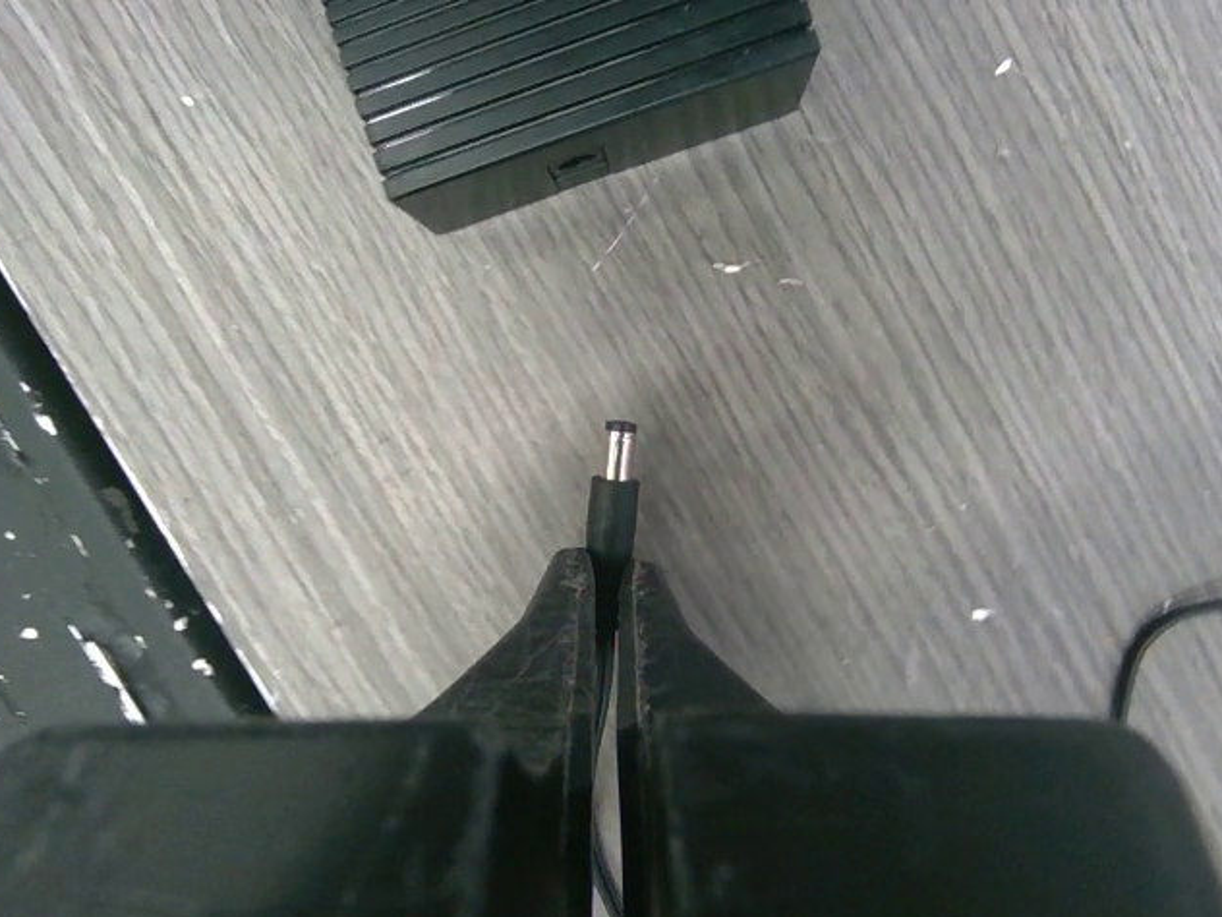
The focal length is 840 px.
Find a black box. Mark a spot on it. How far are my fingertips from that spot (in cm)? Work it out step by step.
Where the fingertips would meet: at (611, 576), depth ≈ 14.9 cm
Black box: at (526, 95), depth ≈ 11.8 cm
Forward = object depth - fingertip depth = 11.8 - 14.9 = -3.1 cm
Right of the fingertips ≈ -1.1 cm
Down from the fingertips ≈ -7.1 cm
Total distance = sqrt(forward^2 + right^2 + down^2) = sqrt((-3.1)^2 + (-1.1)^2 + (-7.1)^2) = 7.8 cm
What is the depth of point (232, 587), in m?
0.158
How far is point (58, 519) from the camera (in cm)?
15.7
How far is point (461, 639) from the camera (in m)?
0.157
